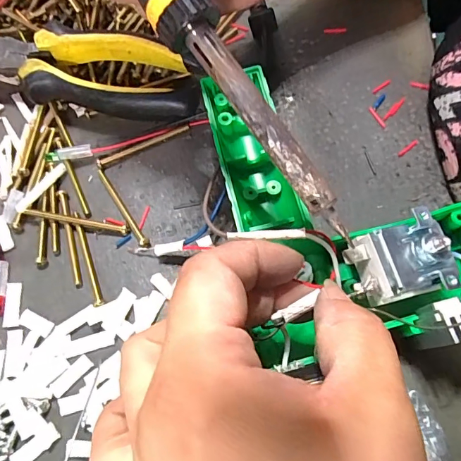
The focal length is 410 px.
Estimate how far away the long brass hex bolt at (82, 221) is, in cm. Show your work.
Edges: (24, 211), (127, 232)
True size ≈ 5.6 cm
Size in the image = sqrt((127 - 24)^2 + (232 - 211)^2) = 105 px
Depth = focal length * true size / size in the image = 410 * 5.6 / 105 = 21.9 cm
